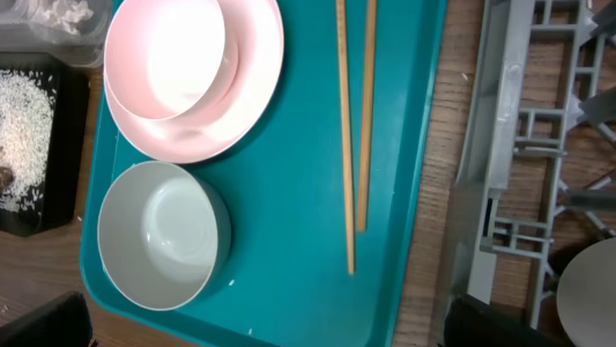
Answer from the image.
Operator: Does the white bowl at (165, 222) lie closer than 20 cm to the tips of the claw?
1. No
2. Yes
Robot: 1. No
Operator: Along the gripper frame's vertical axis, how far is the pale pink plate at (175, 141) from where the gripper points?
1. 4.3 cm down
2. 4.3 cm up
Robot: 1. 4.3 cm down
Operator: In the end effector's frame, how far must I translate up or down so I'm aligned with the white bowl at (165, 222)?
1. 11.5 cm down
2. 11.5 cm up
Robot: 1. 11.5 cm down
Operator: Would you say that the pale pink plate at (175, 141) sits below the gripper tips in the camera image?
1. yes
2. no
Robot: 2. no
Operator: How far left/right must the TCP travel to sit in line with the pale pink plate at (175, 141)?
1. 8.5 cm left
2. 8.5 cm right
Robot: 1. 8.5 cm left
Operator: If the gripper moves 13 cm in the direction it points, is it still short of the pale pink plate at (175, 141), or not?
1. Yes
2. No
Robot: 1. Yes
